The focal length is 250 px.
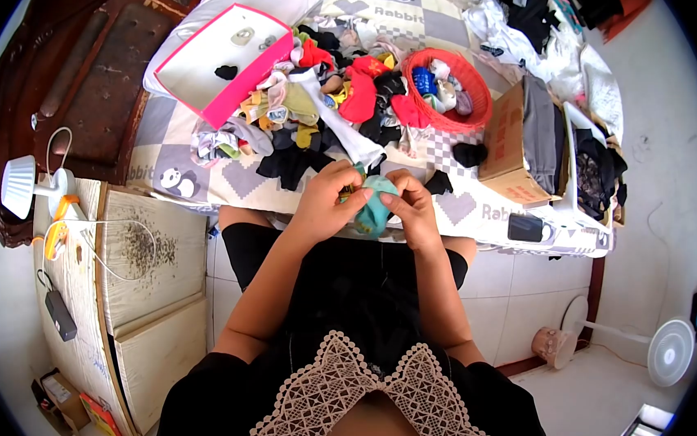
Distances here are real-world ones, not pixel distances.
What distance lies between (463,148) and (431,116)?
15.9 cm

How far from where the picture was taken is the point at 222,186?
1.947 feet

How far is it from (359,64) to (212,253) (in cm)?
94.8

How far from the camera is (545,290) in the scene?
3.784ft

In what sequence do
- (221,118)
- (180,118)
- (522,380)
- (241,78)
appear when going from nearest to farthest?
1. (241,78)
2. (221,118)
3. (180,118)
4. (522,380)

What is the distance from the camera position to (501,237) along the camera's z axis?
2.204 ft

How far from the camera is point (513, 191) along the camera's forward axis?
1.933ft

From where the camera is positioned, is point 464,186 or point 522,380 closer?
point 464,186

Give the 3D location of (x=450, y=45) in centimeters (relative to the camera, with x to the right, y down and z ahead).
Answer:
(37.5, -62.7, 70.5)

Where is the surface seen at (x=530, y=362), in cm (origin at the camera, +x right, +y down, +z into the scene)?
(119.6, 94.4, 112.2)

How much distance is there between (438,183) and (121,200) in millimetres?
803

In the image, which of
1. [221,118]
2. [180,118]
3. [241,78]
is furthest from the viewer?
[180,118]

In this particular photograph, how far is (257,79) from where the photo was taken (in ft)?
1.70

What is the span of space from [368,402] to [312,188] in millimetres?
263

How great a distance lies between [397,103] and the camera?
53.0 cm

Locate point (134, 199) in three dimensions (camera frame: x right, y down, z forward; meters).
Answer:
(-0.542, -0.045, 0.467)

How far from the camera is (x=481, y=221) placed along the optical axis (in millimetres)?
659

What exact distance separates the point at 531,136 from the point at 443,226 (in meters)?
0.34

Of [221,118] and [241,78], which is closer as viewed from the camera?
[241,78]

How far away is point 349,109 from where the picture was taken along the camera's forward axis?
51.9 centimetres

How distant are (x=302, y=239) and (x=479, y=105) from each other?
2.200 feet

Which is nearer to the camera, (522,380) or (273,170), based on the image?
(273,170)

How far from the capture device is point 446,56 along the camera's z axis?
615mm
